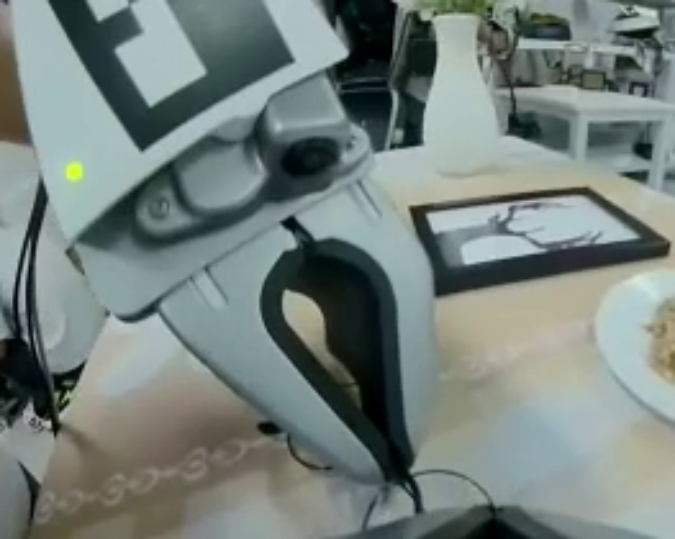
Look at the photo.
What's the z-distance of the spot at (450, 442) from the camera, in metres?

Somewhere near 0.163 m.

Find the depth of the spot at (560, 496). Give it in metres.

Roughly 0.120 m.

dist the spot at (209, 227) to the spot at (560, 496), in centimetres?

Just about 16.4 cm.

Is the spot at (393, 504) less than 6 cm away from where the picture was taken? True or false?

false

